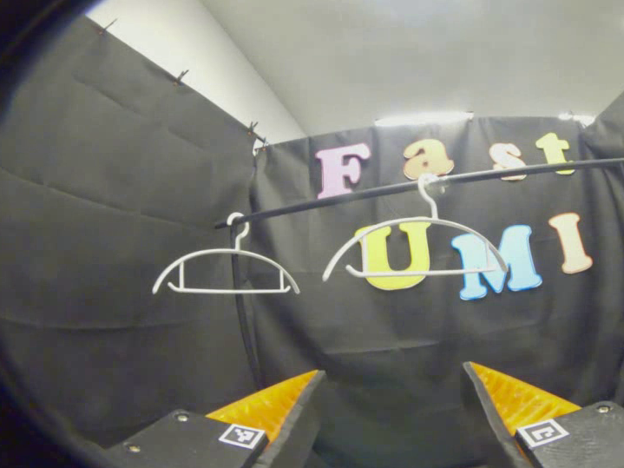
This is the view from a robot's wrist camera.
- the black rail at pixel column 443, row 180 camera distance: 46 centimetres
- distance from camera to the spot at pixel column 317, row 65: 213 centimetres
- the spot at pixel column 564, row 188 depth from viewpoint: 79 centimetres
- nearer of the spot at pixel column 372, row 59 and the spot at pixel column 437, row 375: the spot at pixel column 437, row 375
